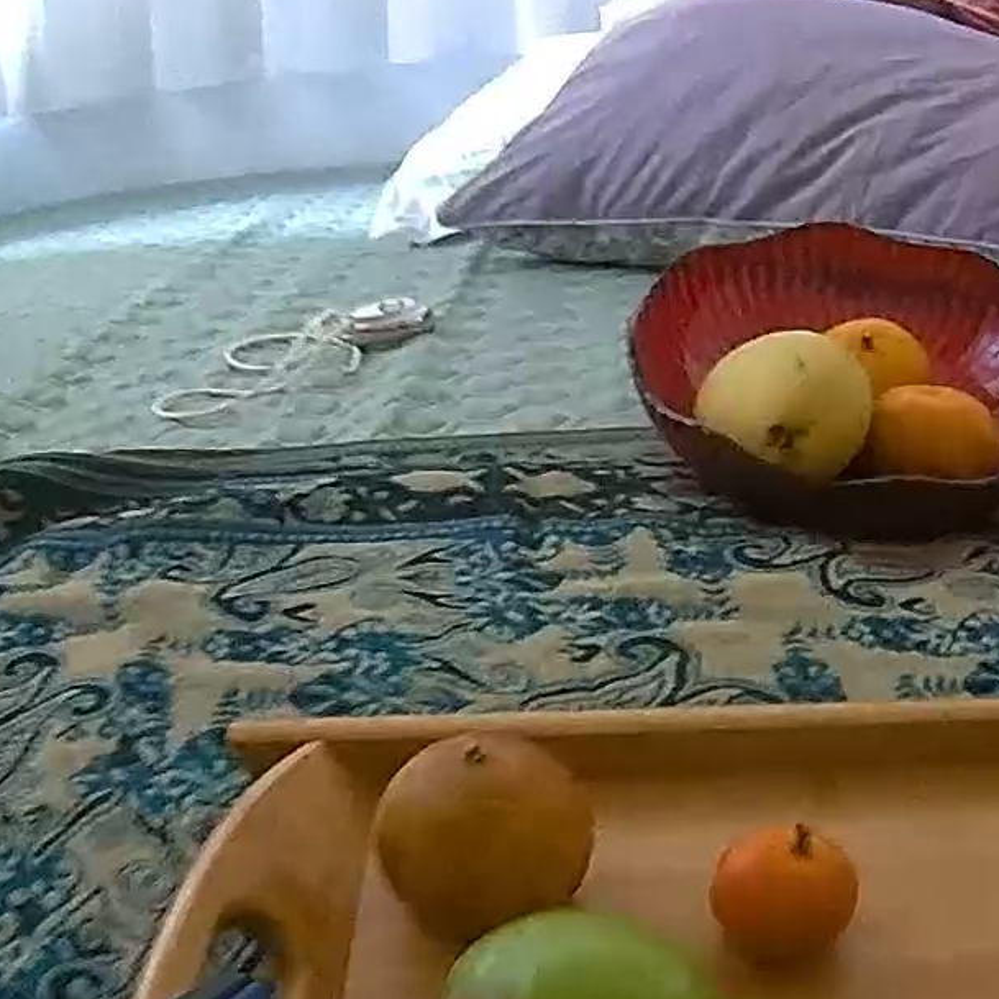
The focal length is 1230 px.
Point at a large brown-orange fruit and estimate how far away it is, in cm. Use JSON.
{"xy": [486, 835], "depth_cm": 27.2}
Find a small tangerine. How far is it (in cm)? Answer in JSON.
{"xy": [784, 893], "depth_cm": 27.7}
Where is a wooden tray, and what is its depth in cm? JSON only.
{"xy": [994, 720], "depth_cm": 35.1}
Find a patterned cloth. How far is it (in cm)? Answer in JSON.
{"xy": [43, 704], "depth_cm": 38.2}
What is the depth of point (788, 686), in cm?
40.4
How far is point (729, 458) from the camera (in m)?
0.509
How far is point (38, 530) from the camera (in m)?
0.517
